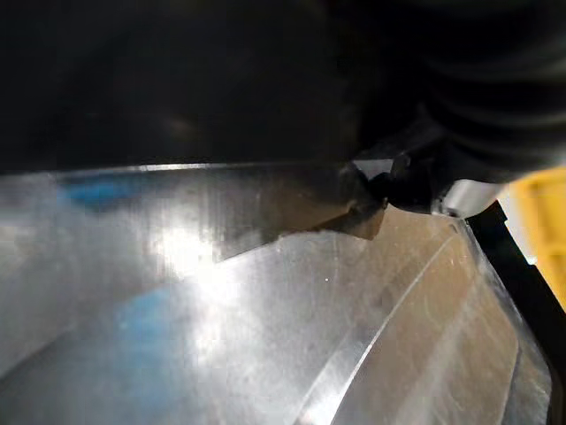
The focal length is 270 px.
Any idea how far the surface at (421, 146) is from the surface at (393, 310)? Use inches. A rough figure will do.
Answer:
3
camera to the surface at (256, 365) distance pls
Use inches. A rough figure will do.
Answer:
3
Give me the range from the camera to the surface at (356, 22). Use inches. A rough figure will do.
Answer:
2
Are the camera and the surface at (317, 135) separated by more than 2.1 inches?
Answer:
yes
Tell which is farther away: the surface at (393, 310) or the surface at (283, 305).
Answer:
surface at (393, 310)
